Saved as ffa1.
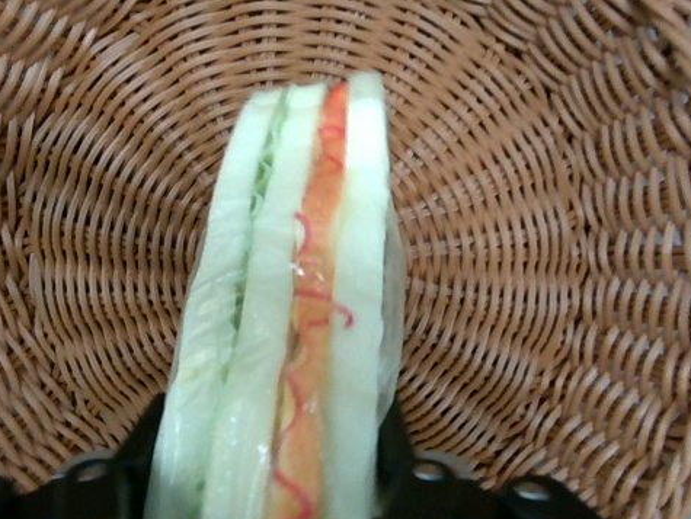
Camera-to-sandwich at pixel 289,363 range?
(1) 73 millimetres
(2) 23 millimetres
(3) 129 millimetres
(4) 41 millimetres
(3) 129 millimetres
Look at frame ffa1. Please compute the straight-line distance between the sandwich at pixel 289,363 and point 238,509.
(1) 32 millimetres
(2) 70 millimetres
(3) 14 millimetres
(1) 32 millimetres
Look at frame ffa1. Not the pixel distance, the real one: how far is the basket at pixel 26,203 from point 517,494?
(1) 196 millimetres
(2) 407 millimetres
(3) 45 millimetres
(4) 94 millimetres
(1) 196 millimetres
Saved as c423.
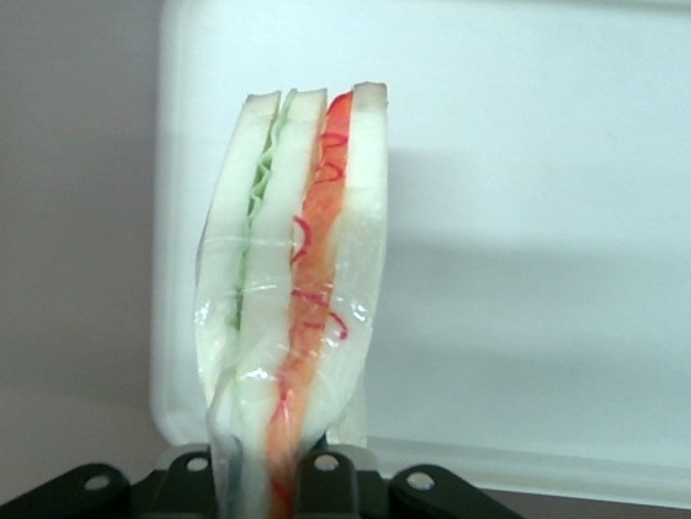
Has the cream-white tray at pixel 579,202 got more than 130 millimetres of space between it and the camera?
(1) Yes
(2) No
(1) Yes
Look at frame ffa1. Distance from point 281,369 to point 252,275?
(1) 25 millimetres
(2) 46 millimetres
(1) 25 millimetres
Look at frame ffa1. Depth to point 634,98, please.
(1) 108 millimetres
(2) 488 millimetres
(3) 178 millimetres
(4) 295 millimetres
(3) 178 millimetres
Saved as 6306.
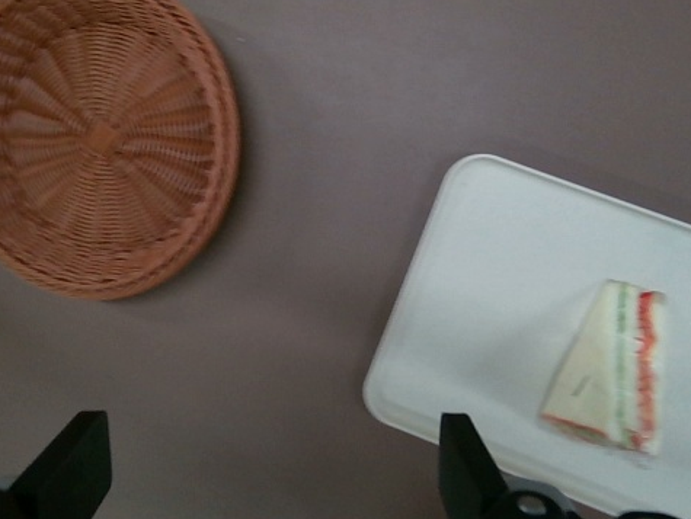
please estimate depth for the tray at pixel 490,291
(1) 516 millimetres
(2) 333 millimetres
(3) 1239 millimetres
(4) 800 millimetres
(1) 516 millimetres
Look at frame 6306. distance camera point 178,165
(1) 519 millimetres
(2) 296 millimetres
(1) 519 millimetres
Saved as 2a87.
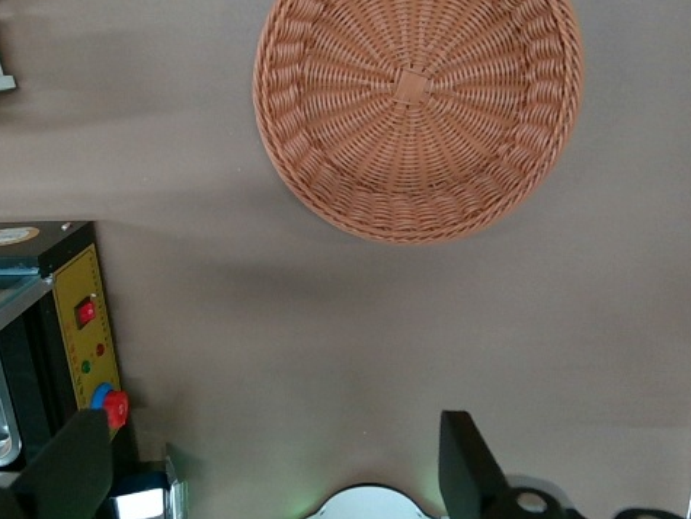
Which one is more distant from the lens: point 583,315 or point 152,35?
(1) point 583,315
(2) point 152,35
(1) point 583,315
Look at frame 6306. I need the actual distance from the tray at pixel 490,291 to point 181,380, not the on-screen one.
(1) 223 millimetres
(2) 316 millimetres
(2) 316 millimetres
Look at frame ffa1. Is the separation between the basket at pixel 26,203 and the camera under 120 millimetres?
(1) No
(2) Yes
(1) No
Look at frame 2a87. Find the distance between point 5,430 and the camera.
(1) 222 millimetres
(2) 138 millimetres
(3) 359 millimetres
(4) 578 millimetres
(4) 578 millimetres
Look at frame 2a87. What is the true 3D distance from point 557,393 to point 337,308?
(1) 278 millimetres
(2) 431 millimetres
(1) 278 millimetres
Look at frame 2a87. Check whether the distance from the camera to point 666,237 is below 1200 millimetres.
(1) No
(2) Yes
(2) Yes
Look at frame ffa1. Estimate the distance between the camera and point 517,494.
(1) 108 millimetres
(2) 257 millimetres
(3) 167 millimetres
(1) 108 millimetres
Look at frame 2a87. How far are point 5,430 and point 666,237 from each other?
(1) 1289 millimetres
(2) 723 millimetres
(2) 723 millimetres
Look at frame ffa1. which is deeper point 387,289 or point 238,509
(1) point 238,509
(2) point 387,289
(2) point 387,289
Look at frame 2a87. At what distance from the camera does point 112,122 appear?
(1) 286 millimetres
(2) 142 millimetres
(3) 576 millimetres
(3) 576 millimetres
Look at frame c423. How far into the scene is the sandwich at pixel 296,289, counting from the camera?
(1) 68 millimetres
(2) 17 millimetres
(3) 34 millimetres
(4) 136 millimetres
(4) 136 millimetres
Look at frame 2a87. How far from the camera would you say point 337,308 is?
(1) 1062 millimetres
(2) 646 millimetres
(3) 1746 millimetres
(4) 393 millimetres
(2) 646 millimetres
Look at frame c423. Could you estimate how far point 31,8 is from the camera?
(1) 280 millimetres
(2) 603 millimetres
(1) 280 millimetres
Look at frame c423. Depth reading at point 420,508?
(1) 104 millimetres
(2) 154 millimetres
(1) 104 millimetres
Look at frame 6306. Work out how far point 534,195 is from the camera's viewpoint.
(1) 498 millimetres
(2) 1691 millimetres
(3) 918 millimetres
(1) 498 millimetres
